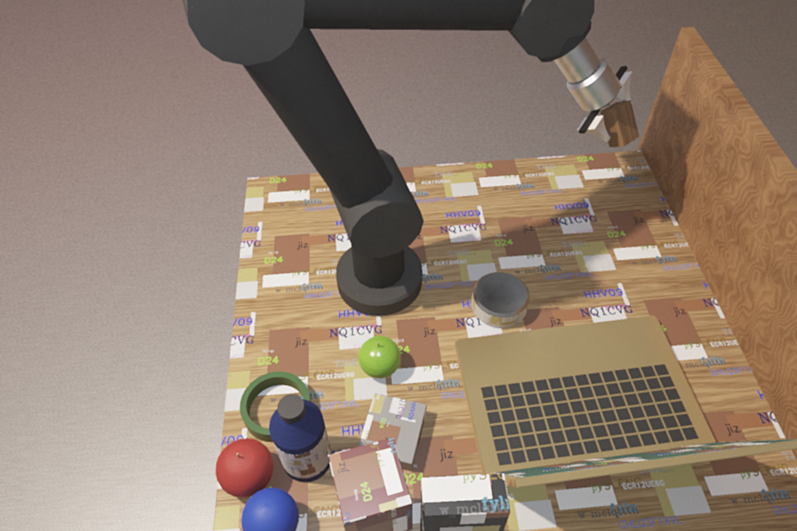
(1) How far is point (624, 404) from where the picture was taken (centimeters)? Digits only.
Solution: 84.4
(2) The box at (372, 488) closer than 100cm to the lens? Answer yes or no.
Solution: Yes
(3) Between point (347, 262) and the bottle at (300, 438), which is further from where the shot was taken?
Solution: point (347, 262)
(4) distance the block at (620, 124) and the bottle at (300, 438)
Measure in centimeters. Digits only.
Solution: 60.6
